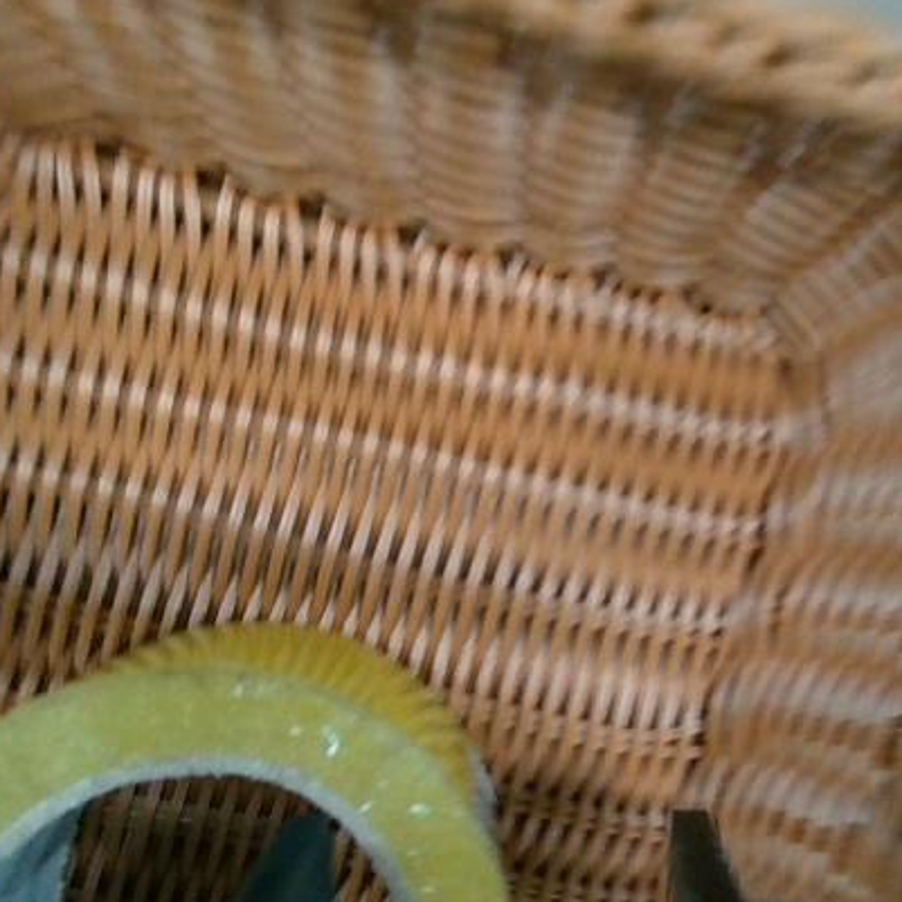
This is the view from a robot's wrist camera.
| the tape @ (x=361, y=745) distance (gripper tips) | 4.0 centimeters. |
